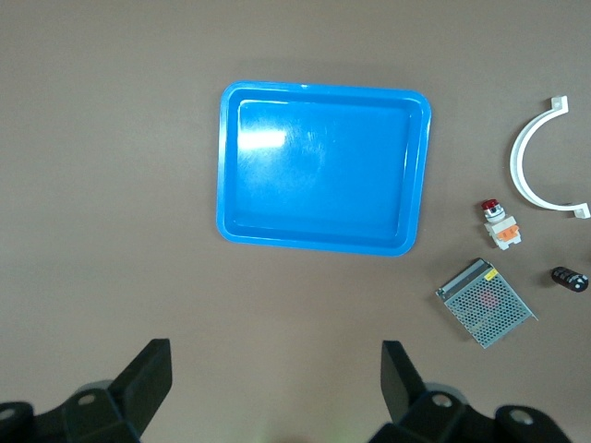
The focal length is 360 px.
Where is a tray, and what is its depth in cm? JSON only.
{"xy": [320, 166], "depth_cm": 60.7}
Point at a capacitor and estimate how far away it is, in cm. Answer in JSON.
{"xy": [569, 279], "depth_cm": 56.3}
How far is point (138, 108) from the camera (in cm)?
61.2
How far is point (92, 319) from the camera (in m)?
0.685
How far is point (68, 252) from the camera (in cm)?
66.6
